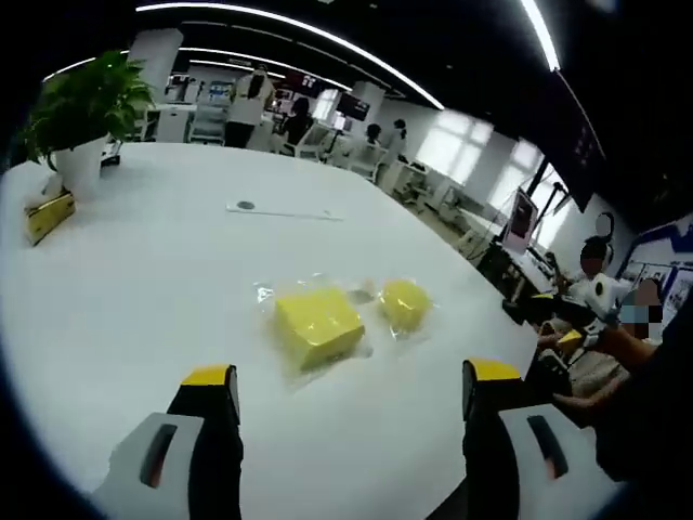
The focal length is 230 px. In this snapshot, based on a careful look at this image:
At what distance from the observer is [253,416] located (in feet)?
0.522

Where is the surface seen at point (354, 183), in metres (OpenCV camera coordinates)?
(0.016, -0.339, 0.979)

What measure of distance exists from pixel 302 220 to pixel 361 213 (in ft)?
0.780

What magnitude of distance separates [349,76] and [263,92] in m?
4.657

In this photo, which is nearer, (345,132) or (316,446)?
(316,446)

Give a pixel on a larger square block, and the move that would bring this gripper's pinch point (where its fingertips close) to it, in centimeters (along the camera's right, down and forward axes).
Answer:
(317, 326), offset (-3.2, 1.8, 10.6)

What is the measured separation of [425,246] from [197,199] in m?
0.629

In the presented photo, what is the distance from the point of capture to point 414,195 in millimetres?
4597

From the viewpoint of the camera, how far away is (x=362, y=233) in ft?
1.869

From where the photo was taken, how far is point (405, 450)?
6.98 inches

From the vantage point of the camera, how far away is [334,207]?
2.112 ft

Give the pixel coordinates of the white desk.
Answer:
[141,293]

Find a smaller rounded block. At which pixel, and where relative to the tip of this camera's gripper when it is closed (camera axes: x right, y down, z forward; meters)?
(405, 303), offset (0.085, 0.016, 0.213)

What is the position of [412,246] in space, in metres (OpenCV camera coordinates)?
(0.173, -0.039, 0.635)

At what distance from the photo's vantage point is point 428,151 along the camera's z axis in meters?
4.913

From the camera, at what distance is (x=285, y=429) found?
161 millimetres

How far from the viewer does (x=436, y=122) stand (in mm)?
4653

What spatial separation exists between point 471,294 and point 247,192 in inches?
24.99

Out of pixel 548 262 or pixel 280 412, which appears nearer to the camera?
pixel 280 412

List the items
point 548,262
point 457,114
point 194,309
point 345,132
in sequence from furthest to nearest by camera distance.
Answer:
point 457,114, point 345,132, point 548,262, point 194,309
